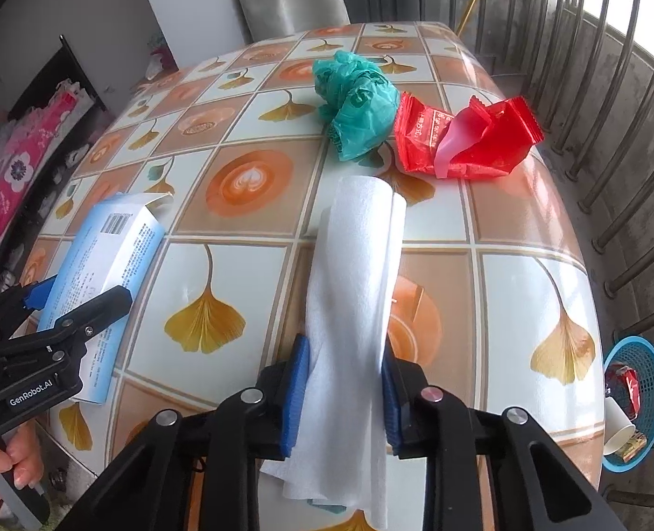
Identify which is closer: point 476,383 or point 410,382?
point 410,382

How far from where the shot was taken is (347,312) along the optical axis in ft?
0.369

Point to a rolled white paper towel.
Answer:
(356, 290)

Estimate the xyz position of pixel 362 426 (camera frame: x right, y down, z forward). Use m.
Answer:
(0.013, 0.061, 0.095)

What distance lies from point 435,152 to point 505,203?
2.11 inches

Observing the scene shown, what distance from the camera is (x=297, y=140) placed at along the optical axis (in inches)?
8.43

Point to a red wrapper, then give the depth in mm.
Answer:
(463, 141), 148 mm

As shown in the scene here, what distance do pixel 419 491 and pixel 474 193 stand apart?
164mm

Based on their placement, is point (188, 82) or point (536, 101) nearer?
point (188, 82)

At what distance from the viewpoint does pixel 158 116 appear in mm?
306

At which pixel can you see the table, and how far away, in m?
(258, 290), 0.154 m

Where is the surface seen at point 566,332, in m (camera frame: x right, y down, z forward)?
(0.121, 0.033, 0.105)

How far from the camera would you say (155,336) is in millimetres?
149

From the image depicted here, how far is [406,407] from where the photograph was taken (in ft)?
0.240

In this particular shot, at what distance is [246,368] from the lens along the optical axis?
0.133 metres

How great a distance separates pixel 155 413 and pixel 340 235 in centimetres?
14.2

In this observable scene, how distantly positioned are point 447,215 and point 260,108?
0.213 m

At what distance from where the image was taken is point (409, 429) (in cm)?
6.7

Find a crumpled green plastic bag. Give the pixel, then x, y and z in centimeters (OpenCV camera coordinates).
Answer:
(356, 102), at (1.6, -9.7, 15.1)

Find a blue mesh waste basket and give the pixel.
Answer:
(646, 401)

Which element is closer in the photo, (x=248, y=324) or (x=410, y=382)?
(x=410, y=382)

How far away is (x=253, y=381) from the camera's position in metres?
0.129
